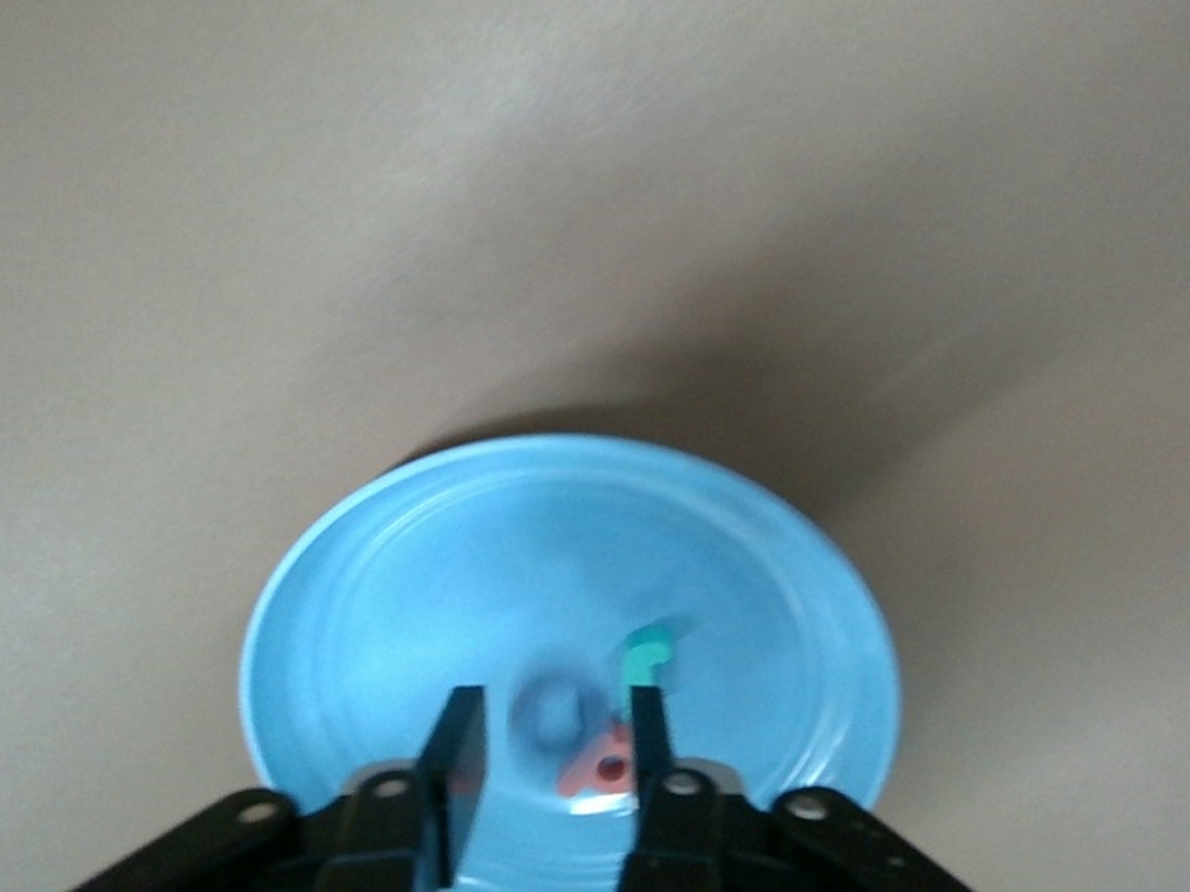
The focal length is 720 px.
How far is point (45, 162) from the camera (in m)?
0.184
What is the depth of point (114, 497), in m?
0.218
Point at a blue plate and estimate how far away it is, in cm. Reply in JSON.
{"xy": [502, 565], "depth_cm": 21.8}
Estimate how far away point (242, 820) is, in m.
0.105
